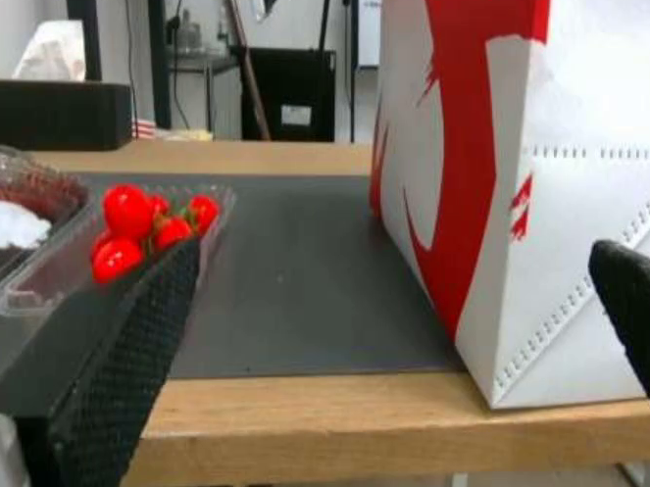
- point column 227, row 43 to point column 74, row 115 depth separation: 1.99 metres.
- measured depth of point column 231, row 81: 2.62 metres.
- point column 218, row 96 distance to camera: 2.34 metres.
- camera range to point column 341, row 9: 2.65 metres.
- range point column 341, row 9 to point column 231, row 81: 0.68 metres.
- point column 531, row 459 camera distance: 0.21 metres.
